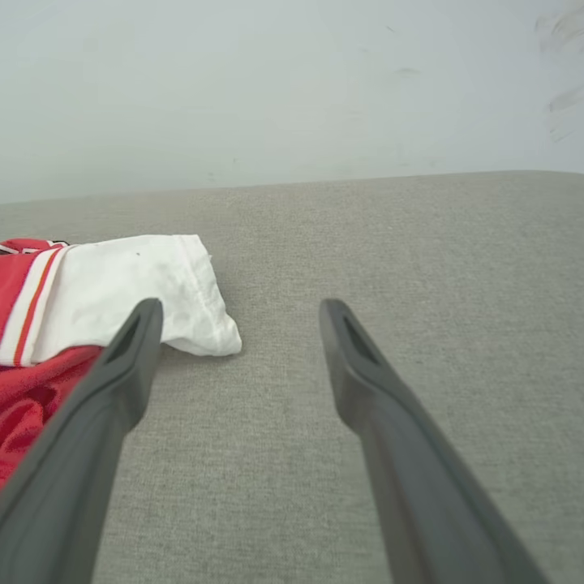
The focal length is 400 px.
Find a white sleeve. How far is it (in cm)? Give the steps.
Position in the image: (118, 272)
Edges: (48, 300), (219, 294)
Size in the image = sqrt((219 - 48)^2 + (300 - 294)^2) = 171 px
Actual size: about 9.8 cm
Distance from the camera = focal length * actual size / size in the image = 400 * 9.8 / 171 = 22.9 cm
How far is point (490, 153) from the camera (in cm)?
53.8
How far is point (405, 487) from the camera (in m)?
0.062
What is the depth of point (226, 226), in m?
0.356
